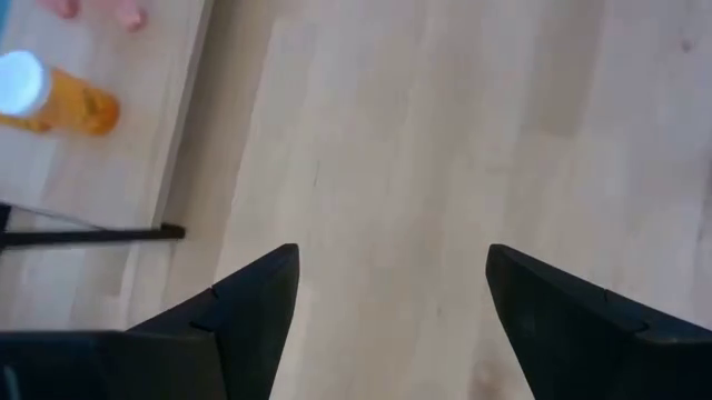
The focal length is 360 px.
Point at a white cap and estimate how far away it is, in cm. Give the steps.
Location: (26, 78)
Opposite edges: (25, 51), (25, 116)
Size in the image = 116 − 51 = 65 px
Physical size ≈ 4.4 cm
Distance from the camera = focal length × physical size ÷ size in the image = 360 × 4.4 ÷ 65 = 24.4 cm
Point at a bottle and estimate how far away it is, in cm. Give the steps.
Location: (46, 96)
Opposite edges: (50, 126), (63, 71)
Size in the image = √((63 − 50)² + (126 − 71)²) = 57 px
Physical size ≈ 4.1 cm
Distance from the camera = focal length × physical size ÷ size in the image = 360 × 4.1 ÷ 57 = 25.9 cm
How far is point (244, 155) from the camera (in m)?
0.333
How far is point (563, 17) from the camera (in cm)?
29.7
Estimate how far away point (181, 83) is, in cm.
29.9
